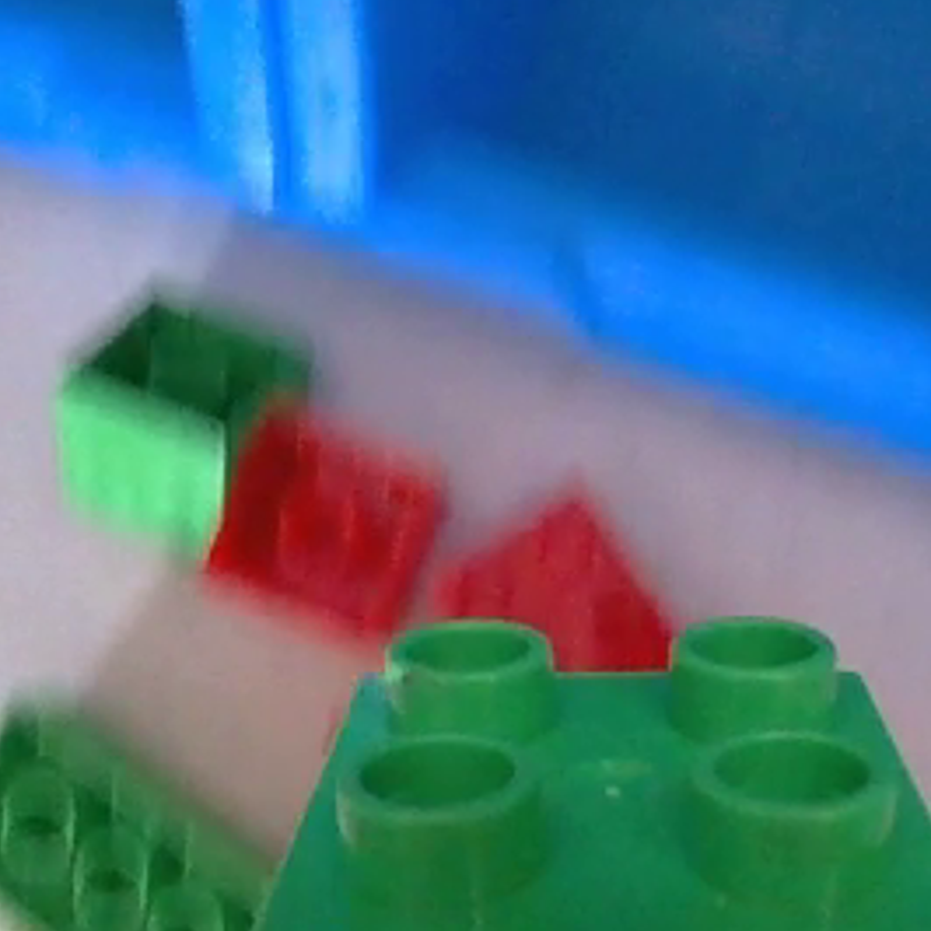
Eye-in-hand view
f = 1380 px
Suppose the small green brick at (x=162, y=407) and the red lego at (x=334, y=519) swapped spots. In the image, which side of the small green brick at (x=162, y=407) would the red lego at (x=334, y=519) then be on: left or right? Left.
Nudging the small green brick at (x=162, y=407) so it sits nearer the image's vertical centre line means moving it which way, right or left? Right.
